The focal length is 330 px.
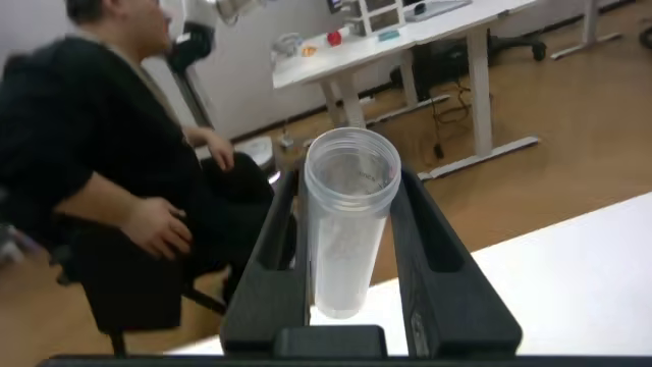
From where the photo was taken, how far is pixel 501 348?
80 millimetres

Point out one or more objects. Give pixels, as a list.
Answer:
- clear tube [346, 229]

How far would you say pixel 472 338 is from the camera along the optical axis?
8.0cm

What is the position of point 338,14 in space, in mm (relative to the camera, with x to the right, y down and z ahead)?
(153, -1391, 2722)

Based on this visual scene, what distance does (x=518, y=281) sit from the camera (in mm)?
305

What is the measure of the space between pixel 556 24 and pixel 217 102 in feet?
10.731

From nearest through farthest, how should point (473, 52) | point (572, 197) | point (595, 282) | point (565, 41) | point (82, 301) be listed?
1. point (595, 282)
2. point (572, 197)
3. point (473, 52)
4. point (82, 301)
5. point (565, 41)

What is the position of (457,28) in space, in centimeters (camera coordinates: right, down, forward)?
(53.4, -59.9, 127.0)

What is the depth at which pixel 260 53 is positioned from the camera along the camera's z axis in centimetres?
282.6

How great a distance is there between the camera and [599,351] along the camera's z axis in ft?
0.789

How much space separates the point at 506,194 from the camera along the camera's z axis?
1.444 metres

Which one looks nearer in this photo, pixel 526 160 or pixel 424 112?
pixel 526 160

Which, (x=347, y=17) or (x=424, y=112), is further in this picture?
(x=424, y=112)

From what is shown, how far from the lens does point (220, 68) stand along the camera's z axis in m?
2.852

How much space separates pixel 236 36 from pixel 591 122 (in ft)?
8.253

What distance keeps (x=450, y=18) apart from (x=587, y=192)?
91.6cm

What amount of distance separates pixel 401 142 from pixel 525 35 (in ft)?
6.695

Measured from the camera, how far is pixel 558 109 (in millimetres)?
1896
